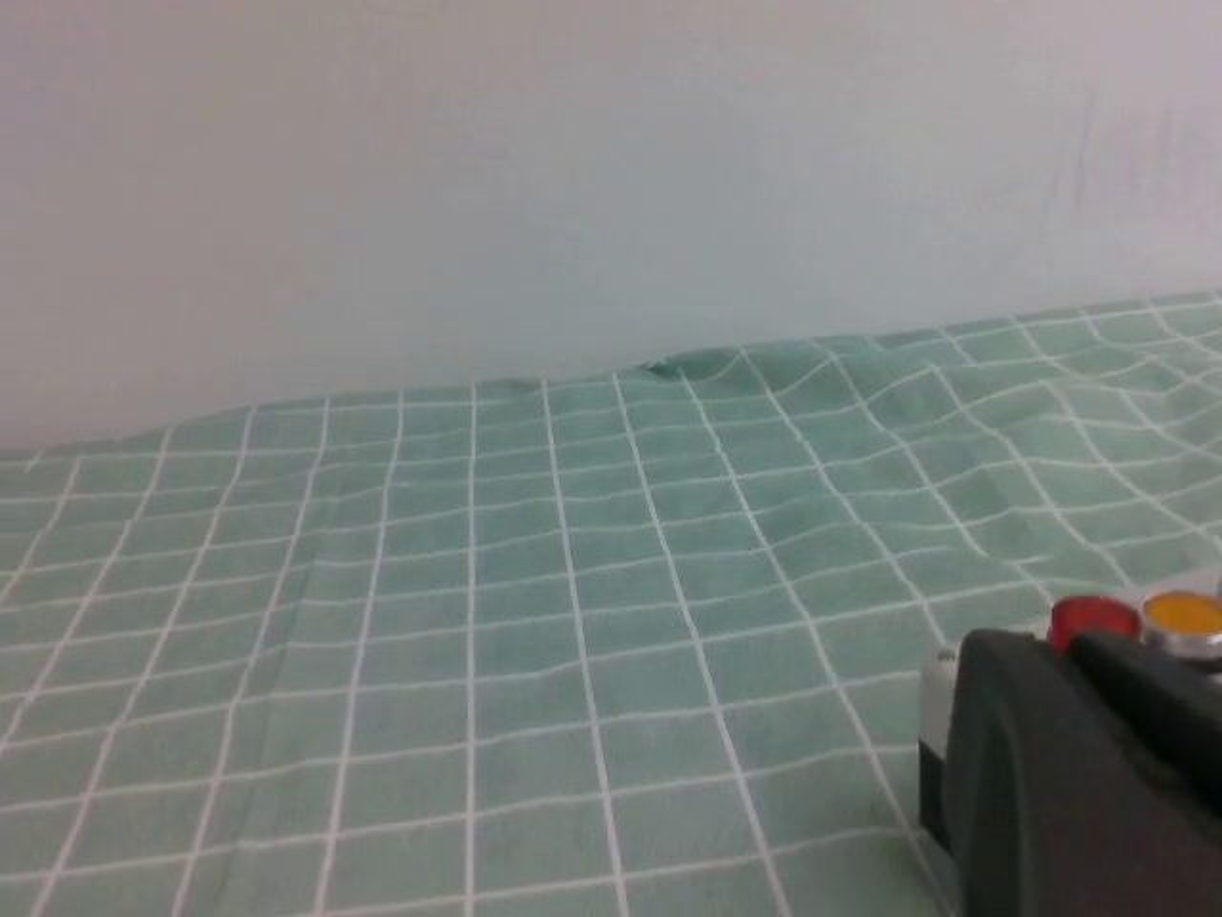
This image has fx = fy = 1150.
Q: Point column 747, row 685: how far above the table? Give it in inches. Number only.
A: 0.0
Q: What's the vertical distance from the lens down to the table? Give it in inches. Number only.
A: 10.8
